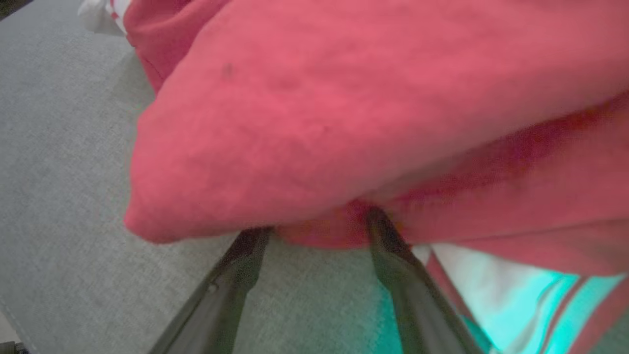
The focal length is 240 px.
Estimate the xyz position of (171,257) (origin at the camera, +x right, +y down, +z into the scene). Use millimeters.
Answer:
(-62, 26, 104)

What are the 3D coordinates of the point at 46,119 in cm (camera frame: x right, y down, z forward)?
(-17.9, -5.2, 15.2)

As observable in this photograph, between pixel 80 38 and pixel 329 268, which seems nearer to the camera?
pixel 329 268

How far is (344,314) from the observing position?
8.6cm

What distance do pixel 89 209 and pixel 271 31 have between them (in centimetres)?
12.9

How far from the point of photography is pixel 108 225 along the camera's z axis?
0.116m

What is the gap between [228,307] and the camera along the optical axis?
2.70 inches

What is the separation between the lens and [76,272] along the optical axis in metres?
0.111

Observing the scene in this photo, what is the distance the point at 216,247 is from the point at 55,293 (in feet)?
0.290

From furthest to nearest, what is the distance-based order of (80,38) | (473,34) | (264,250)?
(80,38) > (264,250) > (473,34)

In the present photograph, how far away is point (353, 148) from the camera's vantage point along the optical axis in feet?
0.172

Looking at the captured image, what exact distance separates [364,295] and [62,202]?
16.4cm

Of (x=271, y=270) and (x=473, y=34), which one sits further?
(x=271, y=270)

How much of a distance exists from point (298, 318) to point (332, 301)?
14 mm

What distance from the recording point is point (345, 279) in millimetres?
90

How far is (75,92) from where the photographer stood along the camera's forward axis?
0.157m

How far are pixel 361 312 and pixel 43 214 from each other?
6.84 inches

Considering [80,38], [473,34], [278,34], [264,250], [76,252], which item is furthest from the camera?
[80,38]

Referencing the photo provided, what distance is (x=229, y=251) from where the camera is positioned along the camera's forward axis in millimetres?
83

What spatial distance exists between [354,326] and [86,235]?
0.439 feet

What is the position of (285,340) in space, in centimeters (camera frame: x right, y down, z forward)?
(-1.0, 5.2, 8.6)

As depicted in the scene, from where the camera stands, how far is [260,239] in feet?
0.295
